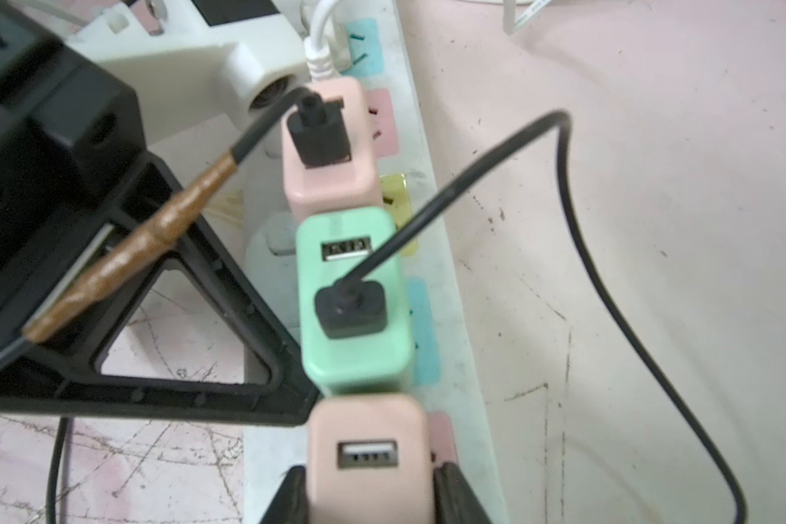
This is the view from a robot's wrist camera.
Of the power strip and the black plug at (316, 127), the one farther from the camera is the power strip.
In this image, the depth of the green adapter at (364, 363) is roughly nine centimetres.
